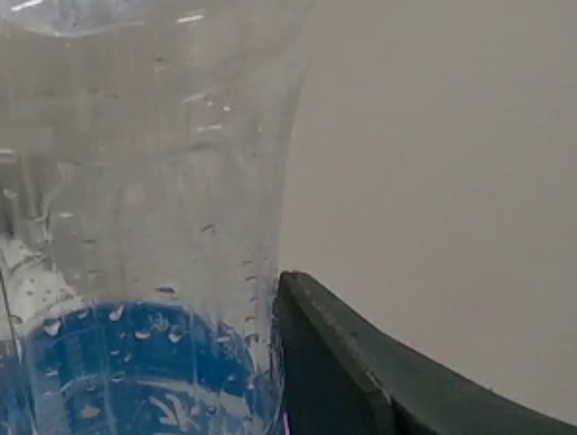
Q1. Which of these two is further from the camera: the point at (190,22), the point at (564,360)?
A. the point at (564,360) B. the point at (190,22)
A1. A.

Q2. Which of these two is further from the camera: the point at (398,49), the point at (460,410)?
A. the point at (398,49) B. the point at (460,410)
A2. A.

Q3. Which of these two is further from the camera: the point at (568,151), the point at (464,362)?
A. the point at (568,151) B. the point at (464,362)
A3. B.

